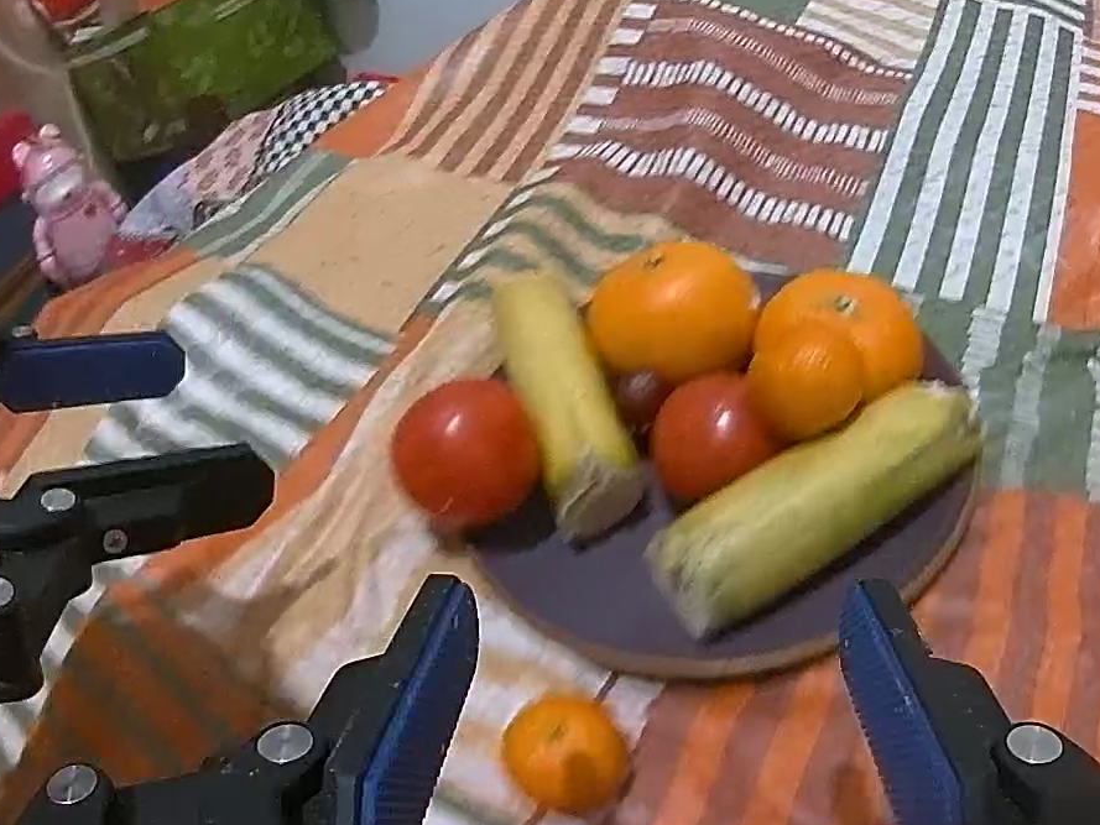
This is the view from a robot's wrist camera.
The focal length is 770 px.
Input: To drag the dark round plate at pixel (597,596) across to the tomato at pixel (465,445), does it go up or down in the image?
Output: Up
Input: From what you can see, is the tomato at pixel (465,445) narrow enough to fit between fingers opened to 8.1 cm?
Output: Yep
